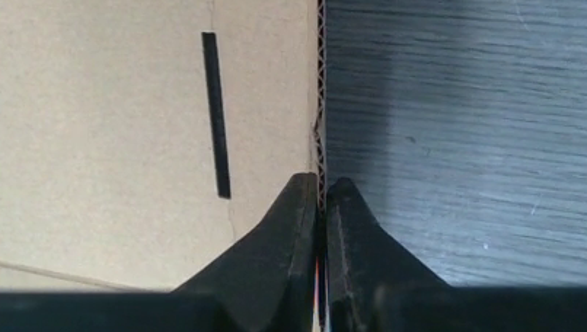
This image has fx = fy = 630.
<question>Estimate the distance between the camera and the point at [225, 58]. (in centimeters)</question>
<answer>17.4</answer>
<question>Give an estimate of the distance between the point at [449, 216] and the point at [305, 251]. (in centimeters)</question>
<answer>9.1</answer>
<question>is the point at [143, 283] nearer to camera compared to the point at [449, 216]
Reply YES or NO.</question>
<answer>NO.</answer>
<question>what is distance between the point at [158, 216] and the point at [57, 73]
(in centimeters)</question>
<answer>5.6</answer>
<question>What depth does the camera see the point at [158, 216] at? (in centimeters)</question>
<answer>21.3</answer>
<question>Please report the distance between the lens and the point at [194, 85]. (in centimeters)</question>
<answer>18.2</answer>
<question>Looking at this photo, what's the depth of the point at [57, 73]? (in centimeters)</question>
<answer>20.2</answer>
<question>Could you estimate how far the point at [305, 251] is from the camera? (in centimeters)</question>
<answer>10.1</answer>
